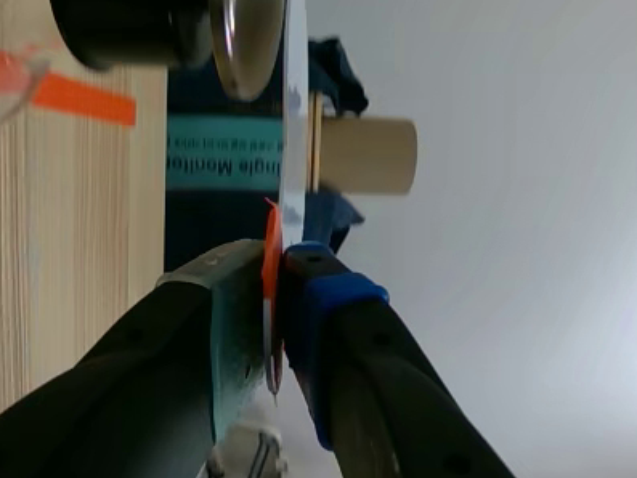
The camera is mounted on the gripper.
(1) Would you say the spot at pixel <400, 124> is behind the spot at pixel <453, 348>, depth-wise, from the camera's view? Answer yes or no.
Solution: No.
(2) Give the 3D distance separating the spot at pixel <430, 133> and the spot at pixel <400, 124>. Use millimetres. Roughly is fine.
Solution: I'd say 584 mm.
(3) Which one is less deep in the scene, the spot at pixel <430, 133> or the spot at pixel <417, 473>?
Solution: The spot at pixel <417, 473> is the nearer one.
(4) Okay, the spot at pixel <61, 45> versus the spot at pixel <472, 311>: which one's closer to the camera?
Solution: The spot at pixel <61, 45> is nearer.
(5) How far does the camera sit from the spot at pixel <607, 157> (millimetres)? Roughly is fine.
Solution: The spot at pixel <607, 157> sits about 1166 mm away.
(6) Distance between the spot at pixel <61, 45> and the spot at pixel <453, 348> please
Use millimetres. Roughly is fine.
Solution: Somewhere around 1550 mm.
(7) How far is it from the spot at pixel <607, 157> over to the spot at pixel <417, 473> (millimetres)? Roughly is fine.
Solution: Approximately 1237 mm.
